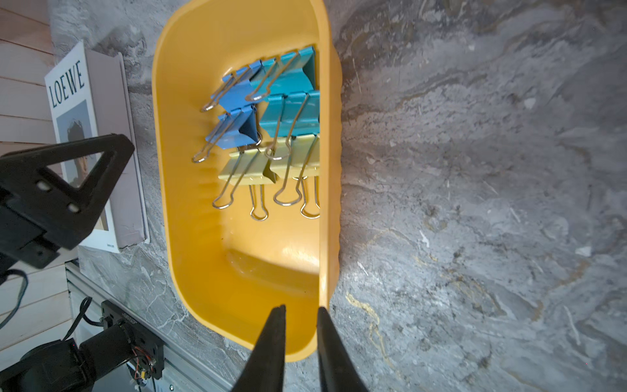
sideways alignment to the LOEWE magazine at (x=101, y=111):
Left by 27.5 cm
gripper advance to level with the LOEWE magazine at (x=101, y=111):
25.0 cm
